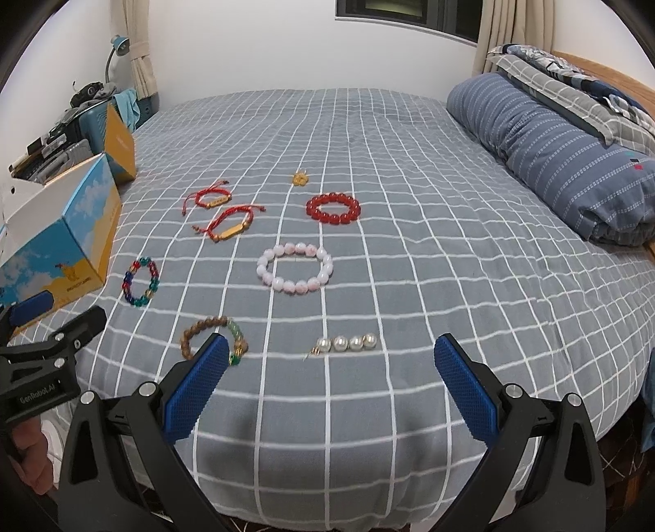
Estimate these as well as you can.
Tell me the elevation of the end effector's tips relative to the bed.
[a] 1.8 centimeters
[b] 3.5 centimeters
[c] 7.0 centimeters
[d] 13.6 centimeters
c

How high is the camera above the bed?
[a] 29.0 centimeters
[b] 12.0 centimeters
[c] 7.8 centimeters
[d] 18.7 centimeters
d

